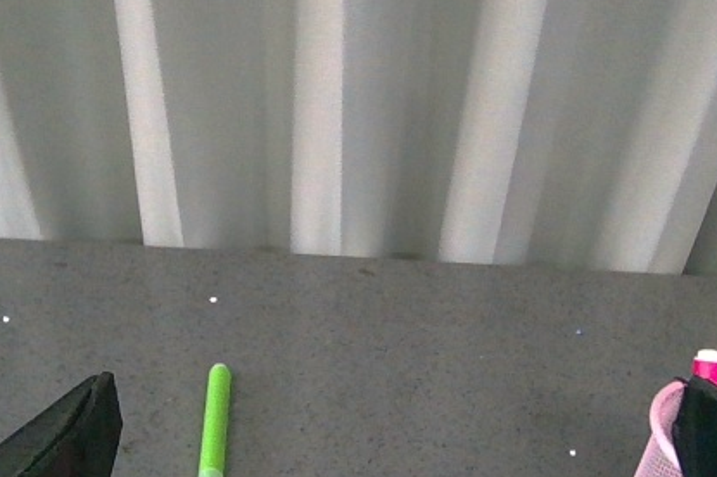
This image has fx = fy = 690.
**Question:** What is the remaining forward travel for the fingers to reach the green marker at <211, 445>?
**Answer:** About 24.6 cm along the axis.

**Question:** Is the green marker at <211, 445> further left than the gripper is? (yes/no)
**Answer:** yes

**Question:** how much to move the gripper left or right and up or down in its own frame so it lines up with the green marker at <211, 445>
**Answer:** It's 8.4 cm left and 25.5 cm down in the gripper's frame.

